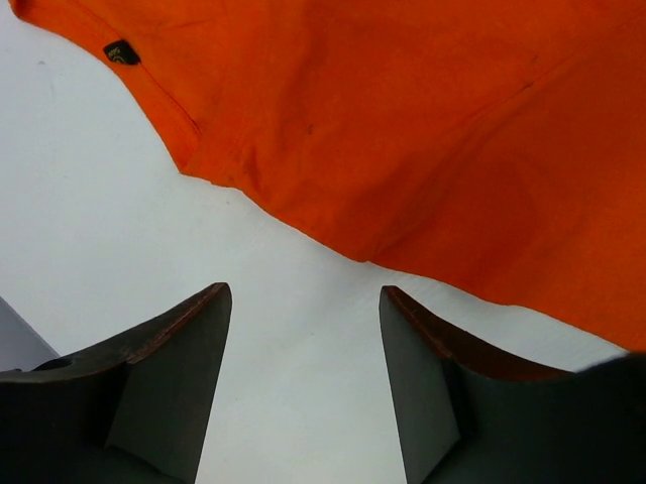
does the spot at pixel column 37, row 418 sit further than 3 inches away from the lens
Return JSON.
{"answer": false}
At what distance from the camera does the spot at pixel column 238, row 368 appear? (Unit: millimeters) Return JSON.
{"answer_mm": 291}
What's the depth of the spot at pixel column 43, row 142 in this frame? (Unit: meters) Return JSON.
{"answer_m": 0.276}
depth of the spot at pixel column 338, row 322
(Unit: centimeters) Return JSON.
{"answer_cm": 25.7}
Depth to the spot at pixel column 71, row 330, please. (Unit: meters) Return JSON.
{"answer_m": 0.326}
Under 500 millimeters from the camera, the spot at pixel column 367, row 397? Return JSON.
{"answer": true}
